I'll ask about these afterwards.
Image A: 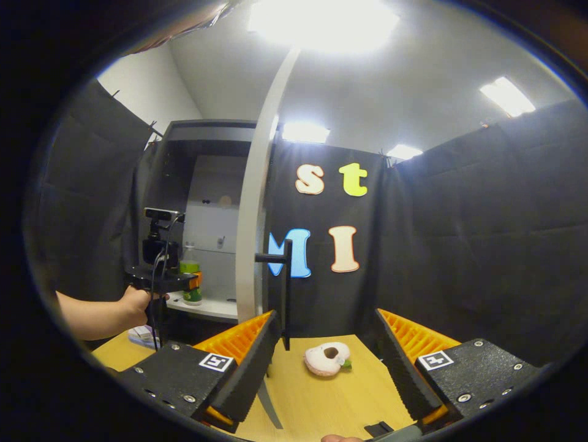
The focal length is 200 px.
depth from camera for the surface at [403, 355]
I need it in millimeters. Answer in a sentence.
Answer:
The distance between the camera and the surface at [403, 355] comes out to 67 mm.
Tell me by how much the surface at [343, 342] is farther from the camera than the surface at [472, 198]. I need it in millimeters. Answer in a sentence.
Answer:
The front-to-back separation from the surface at [472, 198] back to the surface at [343, 342] is 158 mm.
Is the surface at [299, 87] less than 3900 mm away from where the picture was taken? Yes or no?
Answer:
yes
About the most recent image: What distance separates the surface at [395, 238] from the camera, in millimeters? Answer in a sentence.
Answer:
Looking through the camera, the surface at [395, 238] is about 954 mm away.
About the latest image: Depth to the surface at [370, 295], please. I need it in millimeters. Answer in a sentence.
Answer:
The distance between the camera and the surface at [370, 295] comes out to 945 mm.
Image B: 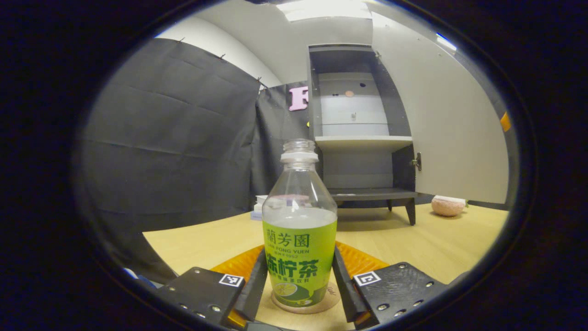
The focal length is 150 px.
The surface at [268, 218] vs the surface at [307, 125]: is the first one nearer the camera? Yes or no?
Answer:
yes
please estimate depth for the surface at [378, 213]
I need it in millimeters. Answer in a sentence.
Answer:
The z-distance from the camera to the surface at [378, 213] is 582 mm.
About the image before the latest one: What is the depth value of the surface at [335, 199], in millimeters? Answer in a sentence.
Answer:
The image puts the surface at [335, 199] at a depth of 1105 mm.
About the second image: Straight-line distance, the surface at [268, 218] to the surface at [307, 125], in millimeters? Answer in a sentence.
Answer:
A string stretched from the surface at [268, 218] to the surface at [307, 125] would measure 1179 mm.
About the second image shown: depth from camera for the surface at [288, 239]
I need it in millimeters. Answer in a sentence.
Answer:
The surface at [288, 239] sits 90 mm from the camera.
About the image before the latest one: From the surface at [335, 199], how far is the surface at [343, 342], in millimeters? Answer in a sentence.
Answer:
The surface at [343, 342] lies at a distance from the surface at [335, 199] of about 868 mm.
